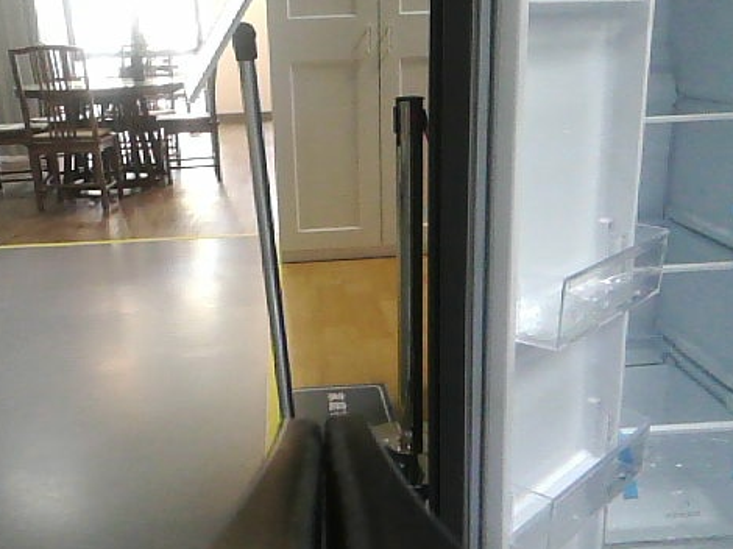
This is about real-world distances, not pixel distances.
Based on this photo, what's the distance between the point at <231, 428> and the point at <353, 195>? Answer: Around 5.9 ft.
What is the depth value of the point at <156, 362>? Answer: Around 8.4 ft.
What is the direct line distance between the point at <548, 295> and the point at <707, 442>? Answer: Around 2.0 ft.
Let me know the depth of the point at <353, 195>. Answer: Around 12.1 ft.
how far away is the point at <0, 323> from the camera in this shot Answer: Around 9.9 ft.
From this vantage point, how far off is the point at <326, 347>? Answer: Around 8.9 ft.
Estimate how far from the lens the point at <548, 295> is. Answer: Around 3.1 ft.
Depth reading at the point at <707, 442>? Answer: Around 4.4 ft.
